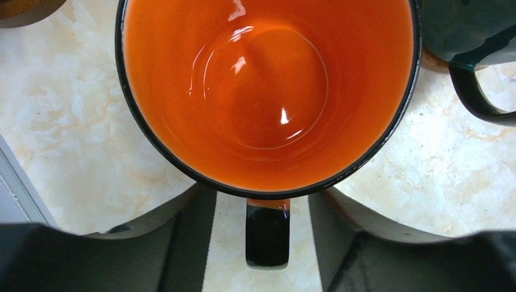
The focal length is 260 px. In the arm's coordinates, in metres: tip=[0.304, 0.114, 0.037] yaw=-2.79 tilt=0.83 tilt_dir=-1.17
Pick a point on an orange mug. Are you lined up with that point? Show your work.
Orange mug: pixel (268, 82)
Spot straight below the gripper: (264, 174)
Error right in the image ≈ 0.003 m
Error up in the image ≈ 0.055 m
Image right, in the arm's axes = (cos(yaw), sin(yaw)) = (cos(-2.79), sin(-2.79)) = (-0.939, -0.344)
Image up, in the arm's axes = (-sin(yaw), cos(yaw)) = (0.344, -0.939)
Move = error right × image right + error up × image up = 0.003 × (-0.939, -0.344) + 0.055 × (0.344, -0.939) = (0.016, -0.053) m
Goal = tip + move = (0.304, 0.114) + (0.016, -0.053) = (0.320, 0.061) m
Distance to move = √(0.016² + (-0.053)²) = 0.055 m
Lined up (within 0.02 m)? 0.055 ≥ 0.02, so no
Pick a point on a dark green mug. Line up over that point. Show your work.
Dark green mug: pixel (468, 25)
Spot straight below the gripper: (264, 174)
Error right in the image ≈ 0.095 m
Error up in the image ≈ 0.074 m
Image right, in the arm's axes = (cos(yaw), sin(yaw)) = (cos(-2.79), sin(-2.79)) = (-0.939, -0.344)
Image up, in the arm's axes = (-sin(yaw), cos(yaw)) = (0.344, -0.939)
Move = error right × image right + error up × image up = 0.095 × (-0.939, -0.344) + 0.074 × (0.344, -0.939) = (-0.064, -0.102) m
Goal = tip + move = (0.304, 0.114) + (-0.064, -0.102) = (0.240, 0.012) m
Distance to move = √((-0.064)² + (-0.102)²) = 0.120 m
Already lined up (within 0.02 m)? 0.120 ≥ 0.02, so no
